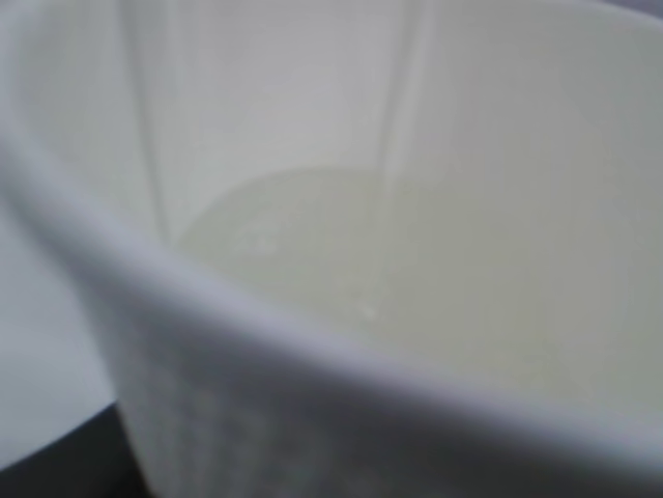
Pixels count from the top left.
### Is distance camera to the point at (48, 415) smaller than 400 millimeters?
Yes

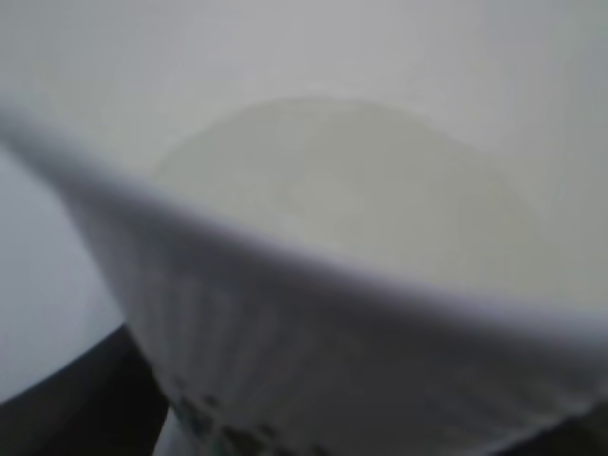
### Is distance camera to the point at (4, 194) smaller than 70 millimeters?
No

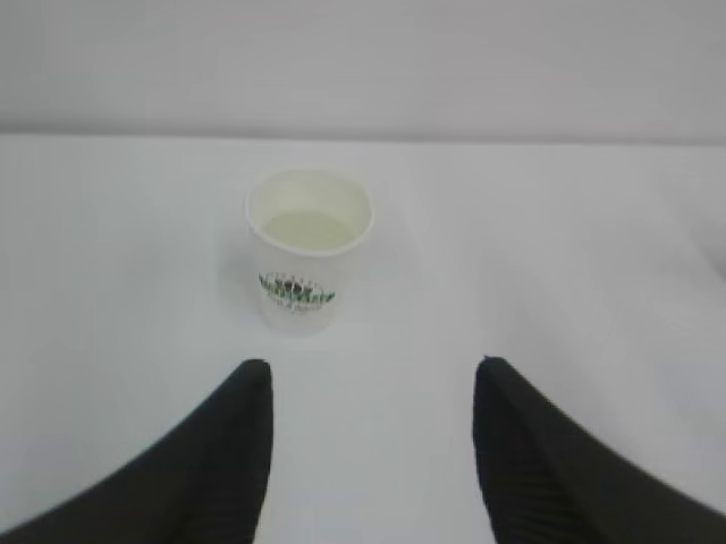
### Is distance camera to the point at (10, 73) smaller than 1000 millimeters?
Yes

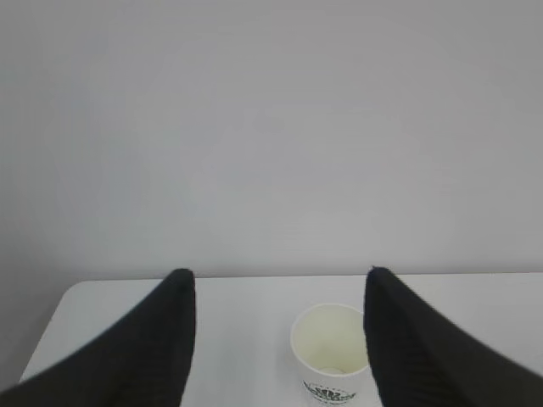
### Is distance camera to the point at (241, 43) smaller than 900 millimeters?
Yes

